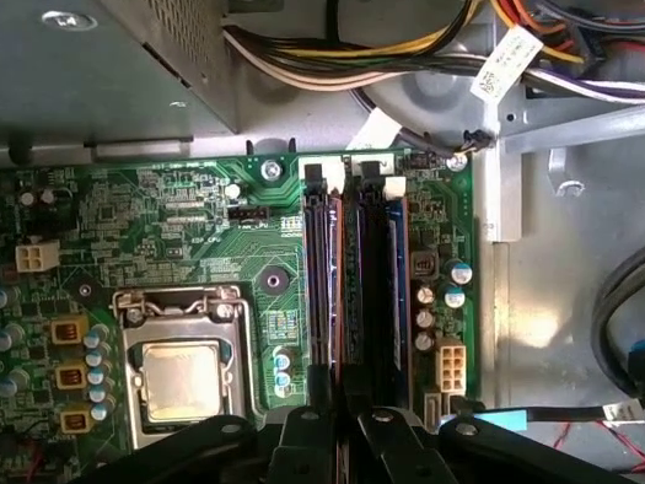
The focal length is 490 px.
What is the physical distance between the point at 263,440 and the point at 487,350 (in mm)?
132

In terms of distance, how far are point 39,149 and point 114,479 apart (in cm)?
14.9

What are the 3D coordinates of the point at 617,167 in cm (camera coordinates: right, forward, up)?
(12.7, 21.3, 3.2)

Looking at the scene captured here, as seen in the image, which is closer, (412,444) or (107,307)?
(412,444)

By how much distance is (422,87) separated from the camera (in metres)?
0.198

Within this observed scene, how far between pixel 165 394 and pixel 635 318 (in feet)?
0.675

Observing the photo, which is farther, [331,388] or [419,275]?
[419,275]

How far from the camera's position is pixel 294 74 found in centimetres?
17.6

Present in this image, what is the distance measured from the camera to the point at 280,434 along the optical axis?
4.55 inches

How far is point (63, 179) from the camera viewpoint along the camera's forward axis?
18.3 centimetres

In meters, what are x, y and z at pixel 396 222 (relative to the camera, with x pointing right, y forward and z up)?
(0.025, 0.170, 0.007)

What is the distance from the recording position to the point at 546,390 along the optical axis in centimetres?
22.3

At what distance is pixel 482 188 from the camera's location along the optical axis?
20.0 centimetres

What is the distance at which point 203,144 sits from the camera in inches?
7.53

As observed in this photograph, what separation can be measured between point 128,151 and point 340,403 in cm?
12.5

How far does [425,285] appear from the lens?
0.187 m

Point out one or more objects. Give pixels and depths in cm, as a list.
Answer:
- motherboard (151, 242): 18.7 cm

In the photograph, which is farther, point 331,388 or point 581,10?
point 581,10
